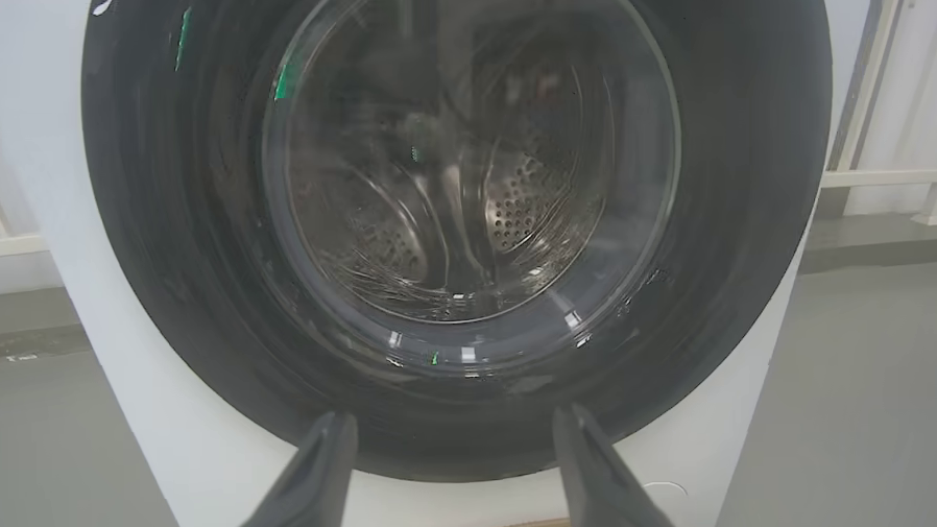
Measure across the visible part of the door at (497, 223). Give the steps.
True span ≈ 46.1 cm
Endpoints: (104, 223), (807, 223)
Span in the image = 807 - 104 = 703 px
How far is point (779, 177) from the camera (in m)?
0.343
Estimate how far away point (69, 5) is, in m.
0.264
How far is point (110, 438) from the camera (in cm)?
82.3
